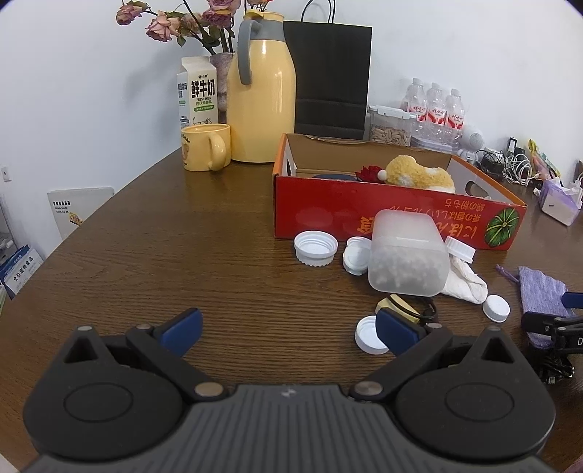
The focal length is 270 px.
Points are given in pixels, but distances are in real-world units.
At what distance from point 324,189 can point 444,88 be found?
675 mm

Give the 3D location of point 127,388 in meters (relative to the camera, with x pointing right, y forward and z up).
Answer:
(-0.040, 0.052, -0.036)

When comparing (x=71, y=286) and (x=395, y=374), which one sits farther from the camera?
(x=71, y=286)

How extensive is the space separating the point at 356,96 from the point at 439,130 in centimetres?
27.0

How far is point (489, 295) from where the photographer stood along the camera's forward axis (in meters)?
0.205

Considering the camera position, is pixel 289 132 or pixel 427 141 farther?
pixel 427 141

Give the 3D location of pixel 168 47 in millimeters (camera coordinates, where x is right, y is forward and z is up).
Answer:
(-346, 574, 565)

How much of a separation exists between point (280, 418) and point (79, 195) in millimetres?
1160

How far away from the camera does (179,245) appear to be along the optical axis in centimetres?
27.2

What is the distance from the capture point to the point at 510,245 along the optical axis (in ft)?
0.993

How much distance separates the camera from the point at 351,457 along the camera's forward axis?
1.49 inches

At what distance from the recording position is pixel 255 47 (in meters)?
0.399

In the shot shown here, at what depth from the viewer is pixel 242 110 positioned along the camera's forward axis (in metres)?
0.458

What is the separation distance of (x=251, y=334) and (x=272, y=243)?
0.117m

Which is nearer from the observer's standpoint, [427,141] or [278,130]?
[278,130]

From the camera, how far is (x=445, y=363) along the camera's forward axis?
0.080m

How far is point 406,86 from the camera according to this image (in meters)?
0.615
